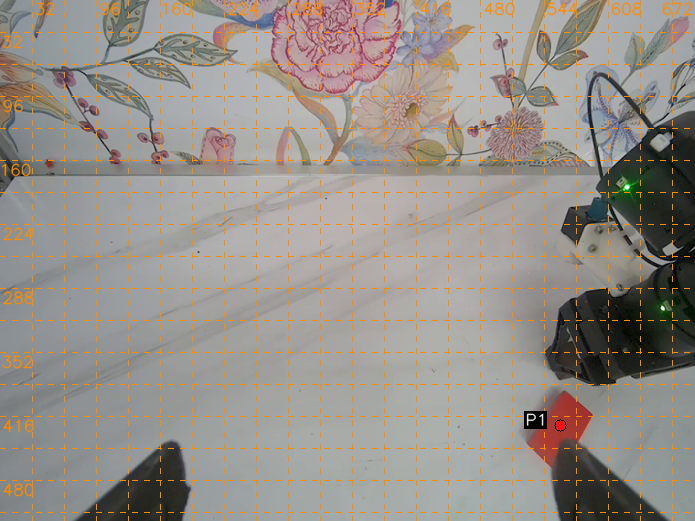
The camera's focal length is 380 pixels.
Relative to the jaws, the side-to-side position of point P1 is 0.17 m right.
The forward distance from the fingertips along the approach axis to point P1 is 0.17 m.
